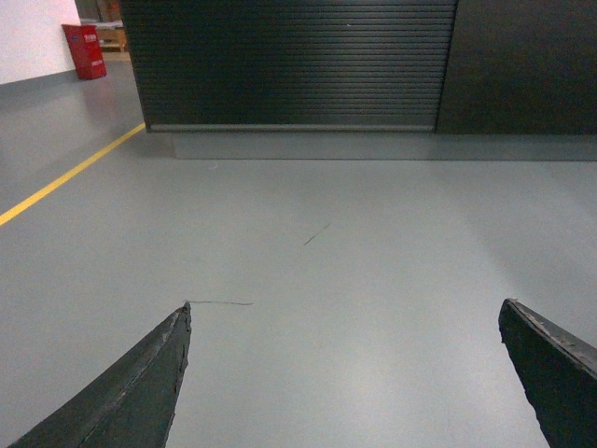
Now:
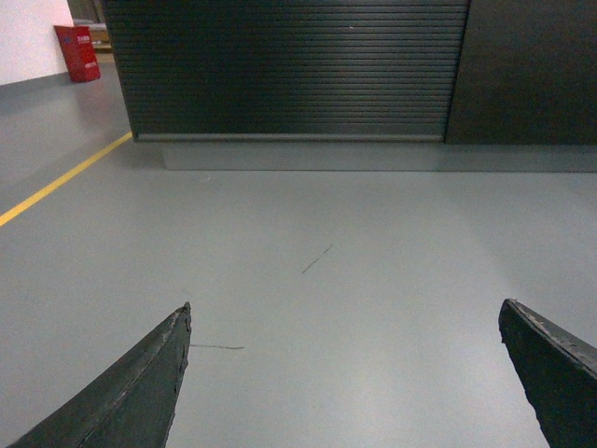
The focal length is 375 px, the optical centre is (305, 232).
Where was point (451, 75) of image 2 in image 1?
[441, 69]
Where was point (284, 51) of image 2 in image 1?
[287, 47]
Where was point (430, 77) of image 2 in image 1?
[422, 71]
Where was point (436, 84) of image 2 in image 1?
[427, 78]
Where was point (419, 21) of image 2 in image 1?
[411, 20]
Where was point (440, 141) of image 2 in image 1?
[432, 131]
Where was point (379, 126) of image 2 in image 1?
[375, 117]
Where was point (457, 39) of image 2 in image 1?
[446, 36]
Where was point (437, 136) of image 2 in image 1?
[429, 127]
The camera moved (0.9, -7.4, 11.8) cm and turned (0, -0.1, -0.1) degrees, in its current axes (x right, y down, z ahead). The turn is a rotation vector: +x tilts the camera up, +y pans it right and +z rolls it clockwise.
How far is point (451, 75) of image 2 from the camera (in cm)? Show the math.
In image 1: (441, 69)
Lens distortion: small
Without the rotation = (441, 69) rotated by (0, 0.1, 0.1) degrees = (442, 69)
Parallax in x = 442 - 451 = -9 px, too small to triangulate
Estimated depth ≈ 144.7 cm
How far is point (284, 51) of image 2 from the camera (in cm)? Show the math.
In image 1: (287, 47)
Lens distortion: small
Without the rotation = (287, 47) rotated by (0, 0.1, 0.1) degrees = (288, 47)
Parallax in x = 288 - 284 = 4 px, too small to triangulate
Estimated depth ≈ 142.9 cm
